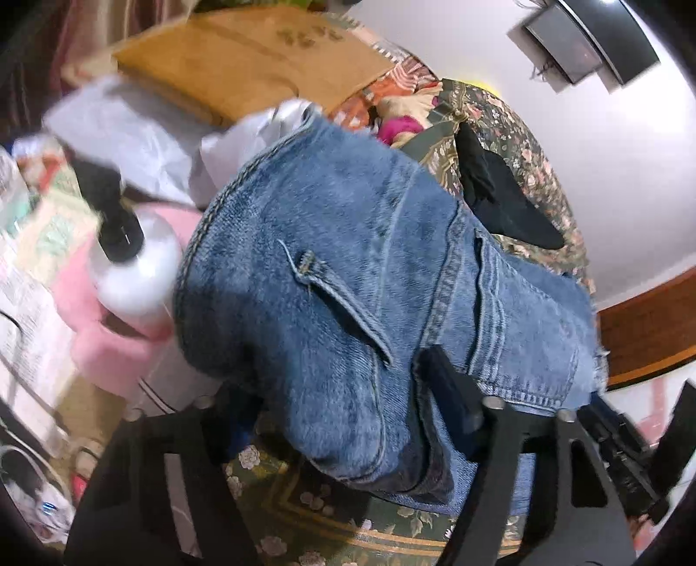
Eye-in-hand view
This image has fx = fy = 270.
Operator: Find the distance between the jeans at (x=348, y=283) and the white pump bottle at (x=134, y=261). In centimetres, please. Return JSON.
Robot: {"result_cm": 12.3}
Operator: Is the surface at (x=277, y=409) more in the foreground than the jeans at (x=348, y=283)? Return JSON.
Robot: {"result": true}
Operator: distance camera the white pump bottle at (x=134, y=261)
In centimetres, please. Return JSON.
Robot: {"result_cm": 11.5}
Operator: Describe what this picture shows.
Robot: A crumpled blue denim garment fills the middle of the view above black gripper fingers, with a white bottle, a pink object, a brown board and patterned fabric around it and dark screens on a white wall.
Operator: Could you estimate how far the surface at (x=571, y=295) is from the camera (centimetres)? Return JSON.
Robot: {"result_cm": 20.7}
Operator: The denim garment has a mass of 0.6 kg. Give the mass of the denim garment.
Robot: 0.6 kg
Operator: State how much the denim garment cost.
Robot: I can't tell the garment's price from the photo.
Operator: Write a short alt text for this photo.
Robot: A blue denim garment in front of a robotic gripper, with household clutter around it.
